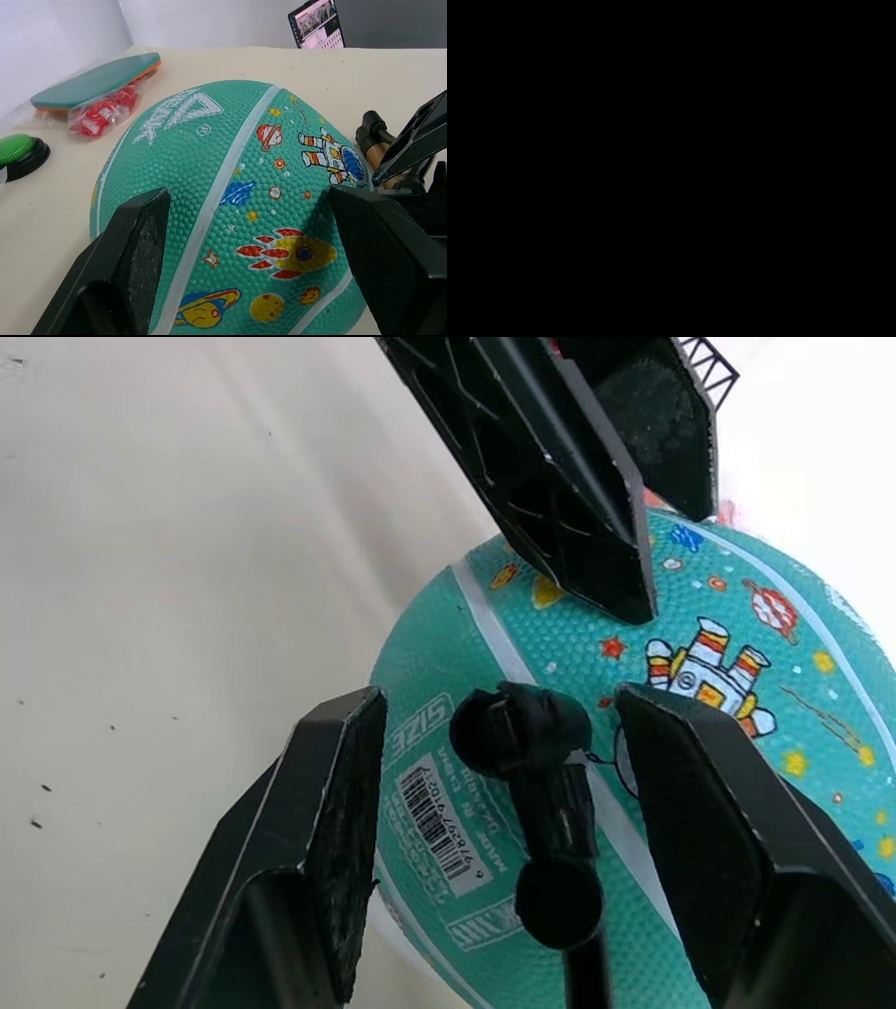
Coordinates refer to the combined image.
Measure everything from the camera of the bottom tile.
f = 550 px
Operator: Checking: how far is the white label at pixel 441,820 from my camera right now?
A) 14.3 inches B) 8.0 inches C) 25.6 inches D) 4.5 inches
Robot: D)
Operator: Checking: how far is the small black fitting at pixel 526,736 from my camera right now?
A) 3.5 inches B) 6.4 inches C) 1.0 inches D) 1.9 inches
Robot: A)
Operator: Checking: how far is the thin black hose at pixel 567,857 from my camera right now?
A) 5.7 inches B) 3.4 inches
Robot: B)
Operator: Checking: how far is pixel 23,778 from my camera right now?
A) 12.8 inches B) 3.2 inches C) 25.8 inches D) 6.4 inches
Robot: D)
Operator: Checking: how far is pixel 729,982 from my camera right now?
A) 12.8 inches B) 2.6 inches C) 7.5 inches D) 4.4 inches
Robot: B)
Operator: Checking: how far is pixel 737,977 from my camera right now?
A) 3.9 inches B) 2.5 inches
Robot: B)
